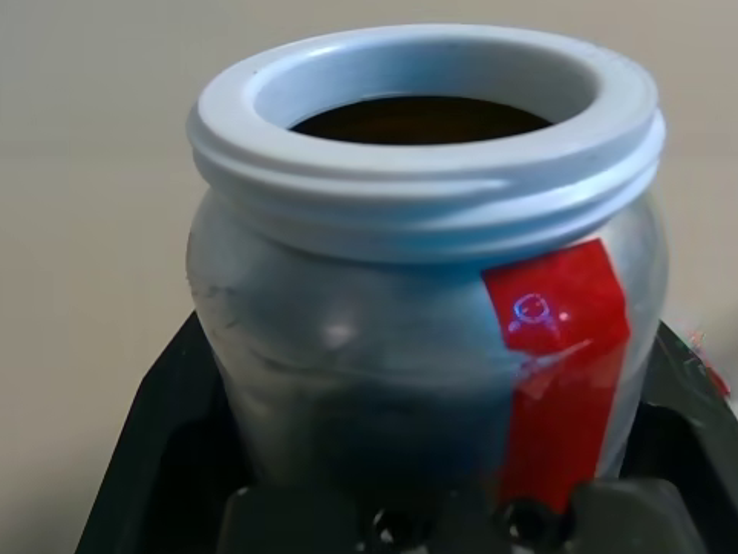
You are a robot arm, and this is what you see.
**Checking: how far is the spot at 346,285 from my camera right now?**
Close to 65 mm.

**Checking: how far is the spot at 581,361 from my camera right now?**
Close to 67 mm.

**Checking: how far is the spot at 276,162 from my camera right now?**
Close to 63 mm.

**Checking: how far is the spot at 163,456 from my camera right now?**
Close to 77 mm.

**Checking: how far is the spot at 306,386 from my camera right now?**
Close to 69 mm.

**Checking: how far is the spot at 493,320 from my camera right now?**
Close to 65 mm.

